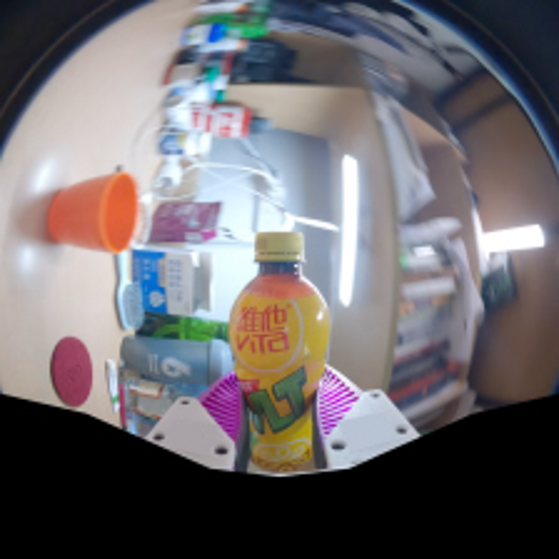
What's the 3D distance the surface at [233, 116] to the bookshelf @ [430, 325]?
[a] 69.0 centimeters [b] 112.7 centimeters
[a] 69.0 centimeters
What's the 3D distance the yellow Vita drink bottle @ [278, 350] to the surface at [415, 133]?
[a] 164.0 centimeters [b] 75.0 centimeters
[b] 75.0 centimeters
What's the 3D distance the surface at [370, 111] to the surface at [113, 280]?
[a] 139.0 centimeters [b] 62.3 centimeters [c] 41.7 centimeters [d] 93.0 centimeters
[b] 62.3 centimeters
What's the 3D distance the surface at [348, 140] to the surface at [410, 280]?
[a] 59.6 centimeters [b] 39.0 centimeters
[b] 39.0 centimeters
